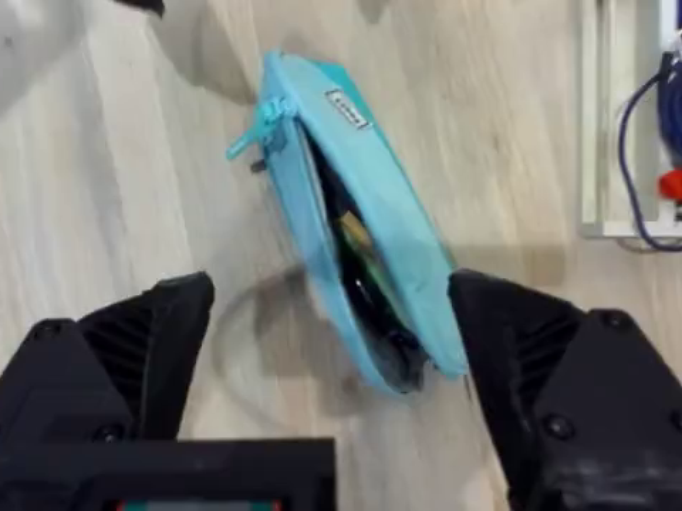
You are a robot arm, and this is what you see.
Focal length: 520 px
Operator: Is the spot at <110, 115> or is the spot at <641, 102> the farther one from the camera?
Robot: the spot at <110, 115>
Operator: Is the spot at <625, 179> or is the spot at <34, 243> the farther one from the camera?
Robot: the spot at <34, 243>
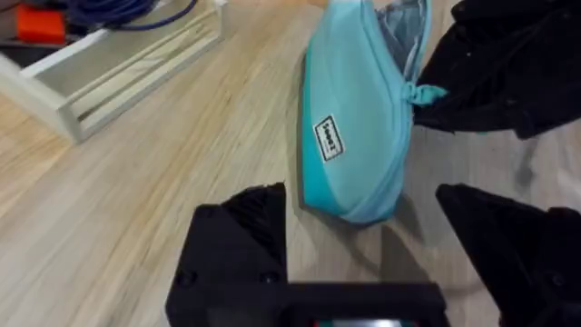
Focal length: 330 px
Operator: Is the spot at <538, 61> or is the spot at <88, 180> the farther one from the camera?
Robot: the spot at <88, 180>
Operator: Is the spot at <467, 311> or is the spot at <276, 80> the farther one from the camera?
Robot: the spot at <276, 80>
